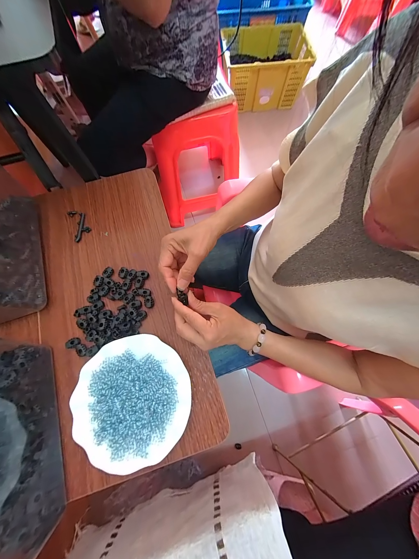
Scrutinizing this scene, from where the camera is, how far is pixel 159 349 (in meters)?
0.338

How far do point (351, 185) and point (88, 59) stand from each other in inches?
33.87

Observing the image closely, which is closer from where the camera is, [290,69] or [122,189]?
[122,189]

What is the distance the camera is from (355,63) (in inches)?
7.20

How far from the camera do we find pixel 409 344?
0.672ft

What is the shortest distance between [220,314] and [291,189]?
203 mm

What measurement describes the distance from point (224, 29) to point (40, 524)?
182.0 centimetres

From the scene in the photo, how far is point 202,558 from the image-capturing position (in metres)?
0.287

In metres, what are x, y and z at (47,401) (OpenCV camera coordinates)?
(-0.256, 0.192, 0.311)

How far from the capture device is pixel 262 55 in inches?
45.22

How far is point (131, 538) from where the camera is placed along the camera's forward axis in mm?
341

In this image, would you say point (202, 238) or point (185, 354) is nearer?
point (202, 238)

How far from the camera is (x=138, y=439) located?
0.976ft

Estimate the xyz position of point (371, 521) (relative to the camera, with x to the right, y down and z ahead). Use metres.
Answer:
(0.335, 0.500, 0.408)

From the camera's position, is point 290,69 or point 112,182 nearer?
point 112,182

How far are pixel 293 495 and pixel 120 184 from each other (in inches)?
42.78

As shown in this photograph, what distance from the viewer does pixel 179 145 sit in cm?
66.5

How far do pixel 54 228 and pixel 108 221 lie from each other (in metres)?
0.114

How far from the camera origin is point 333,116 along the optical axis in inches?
7.76

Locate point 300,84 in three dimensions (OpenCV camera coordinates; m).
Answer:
(0.500, -1.076, 1.087)

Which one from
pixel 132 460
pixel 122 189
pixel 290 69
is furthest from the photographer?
pixel 290 69

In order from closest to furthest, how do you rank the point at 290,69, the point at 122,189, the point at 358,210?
1. the point at 358,210
2. the point at 122,189
3. the point at 290,69

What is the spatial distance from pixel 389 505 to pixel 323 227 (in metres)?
0.619
